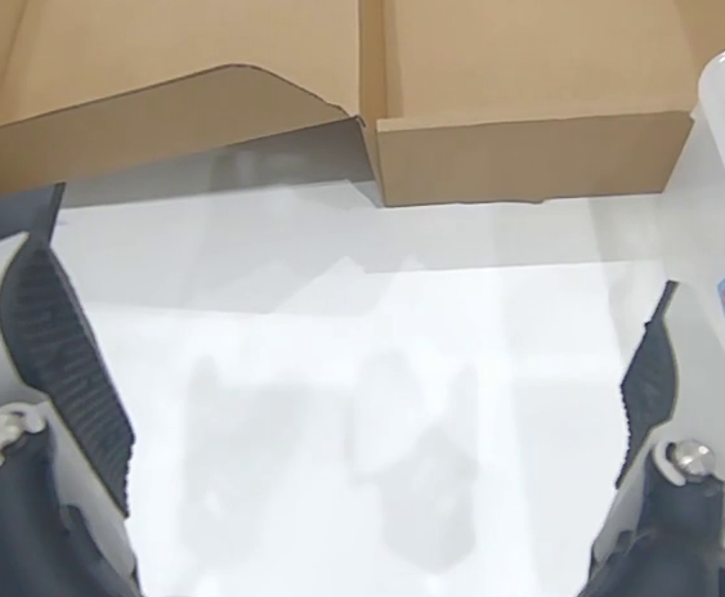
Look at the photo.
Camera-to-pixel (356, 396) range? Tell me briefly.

It's 272 mm away.

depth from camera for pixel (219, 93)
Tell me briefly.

Around 218 mm.

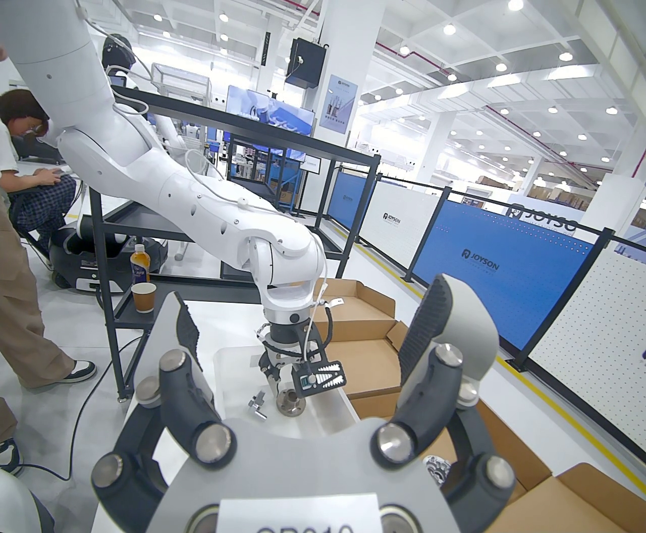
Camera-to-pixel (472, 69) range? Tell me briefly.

It's 3812 mm away.

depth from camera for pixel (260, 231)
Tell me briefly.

Around 318 mm.

